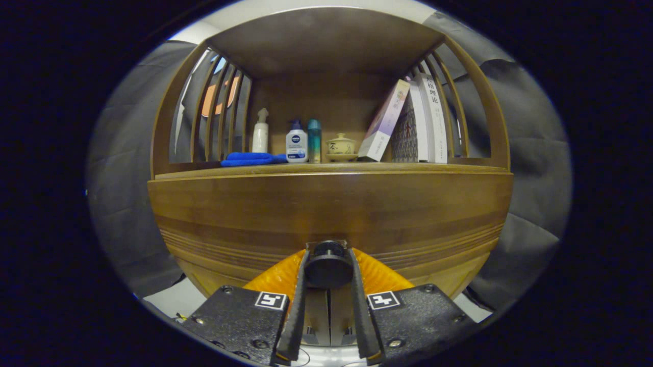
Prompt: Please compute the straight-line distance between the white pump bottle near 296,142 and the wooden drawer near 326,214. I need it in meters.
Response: about 0.337 metres

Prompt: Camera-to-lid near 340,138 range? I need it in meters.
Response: about 0.394 metres

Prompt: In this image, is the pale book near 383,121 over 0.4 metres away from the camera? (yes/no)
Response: no

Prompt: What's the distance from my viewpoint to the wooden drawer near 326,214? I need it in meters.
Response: about 0.139 metres

